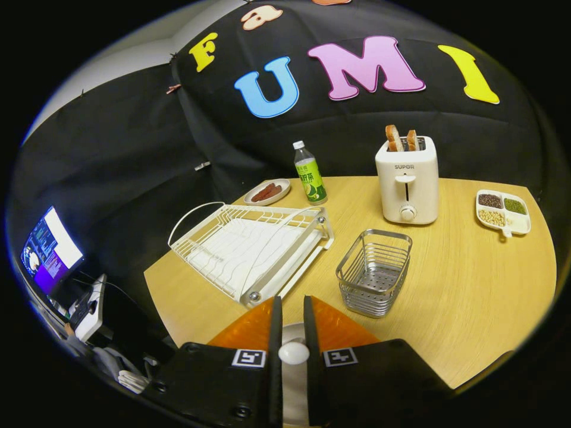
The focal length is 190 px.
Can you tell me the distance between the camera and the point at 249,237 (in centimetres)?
50.0

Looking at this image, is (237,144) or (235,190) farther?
(235,190)

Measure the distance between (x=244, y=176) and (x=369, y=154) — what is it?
689 millimetres

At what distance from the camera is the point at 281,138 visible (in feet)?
2.542

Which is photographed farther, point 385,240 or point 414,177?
point 385,240

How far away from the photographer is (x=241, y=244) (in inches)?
18.99

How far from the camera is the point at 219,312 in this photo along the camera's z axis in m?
0.317

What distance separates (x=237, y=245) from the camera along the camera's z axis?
480 millimetres

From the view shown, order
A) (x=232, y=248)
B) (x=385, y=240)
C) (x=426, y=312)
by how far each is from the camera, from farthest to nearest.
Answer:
(x=232, y=248), (x=385, y=240), (x=426, y=312)

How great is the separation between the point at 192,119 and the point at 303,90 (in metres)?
0.730

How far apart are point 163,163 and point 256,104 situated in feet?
2.054

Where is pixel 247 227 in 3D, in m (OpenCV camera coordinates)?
(-0.110, 0.044, 0.557)

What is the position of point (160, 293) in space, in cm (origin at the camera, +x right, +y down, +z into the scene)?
(-35.9, 25.2, 42.6)

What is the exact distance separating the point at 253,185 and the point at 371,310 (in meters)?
0.972

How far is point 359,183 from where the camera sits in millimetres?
589

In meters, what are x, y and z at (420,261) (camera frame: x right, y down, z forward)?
(0.217, 0.085, 0.249)

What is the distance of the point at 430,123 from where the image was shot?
41.3 cm

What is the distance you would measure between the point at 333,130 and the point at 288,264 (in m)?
0.558

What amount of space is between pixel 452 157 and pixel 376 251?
51.9 cm

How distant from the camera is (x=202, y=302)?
1.156 ft

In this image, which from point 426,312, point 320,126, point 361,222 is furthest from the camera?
point 320,126

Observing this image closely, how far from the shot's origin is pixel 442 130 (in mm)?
401
